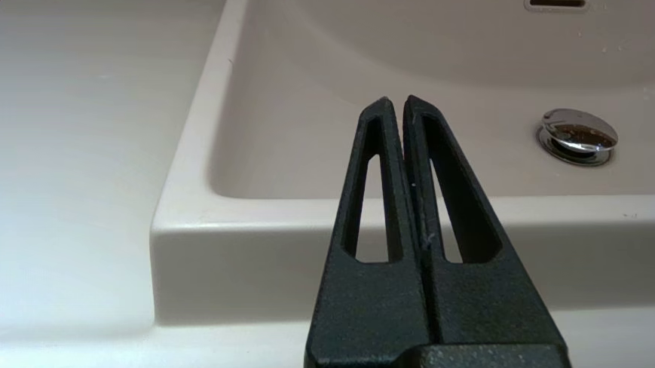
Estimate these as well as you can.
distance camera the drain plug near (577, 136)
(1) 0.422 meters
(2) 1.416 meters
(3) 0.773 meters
1
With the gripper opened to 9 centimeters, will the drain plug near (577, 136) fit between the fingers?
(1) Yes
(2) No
1
